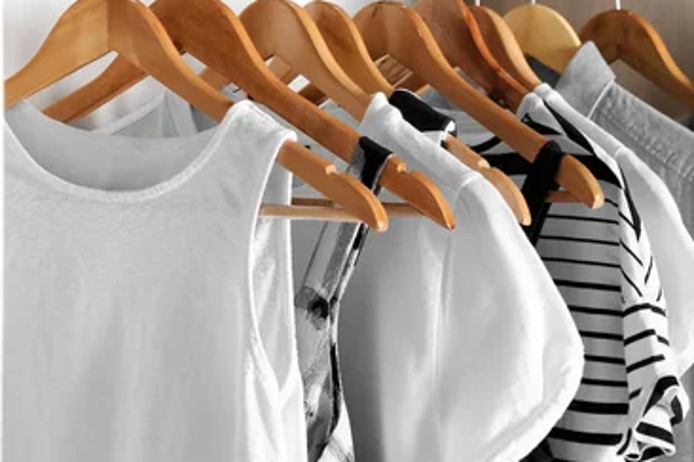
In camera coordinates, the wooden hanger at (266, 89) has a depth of 1.776 m.
